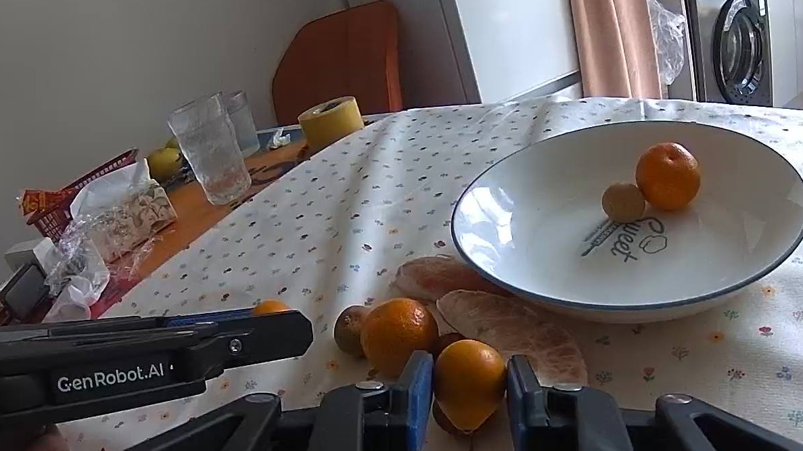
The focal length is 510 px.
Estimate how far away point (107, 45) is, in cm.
98.4
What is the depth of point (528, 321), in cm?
23.0
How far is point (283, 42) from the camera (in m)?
1.296
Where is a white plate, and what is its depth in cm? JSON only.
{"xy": [531, 225], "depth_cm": 32.1}
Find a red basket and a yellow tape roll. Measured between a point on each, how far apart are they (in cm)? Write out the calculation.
Red basket: pixel (50, 222), depth ≈ 57.2 cm
Yellow tape roll: pixel (335, 118), depth ≈ 60.3 cm
Offset across the image ≈ 49.5 cm
Depth offset = 60.3 − 57.2 = 3.1 cm
Distance = √(offset across the image² + depth offset²) = √(49.5² + 3.1²) = 49.6 cm
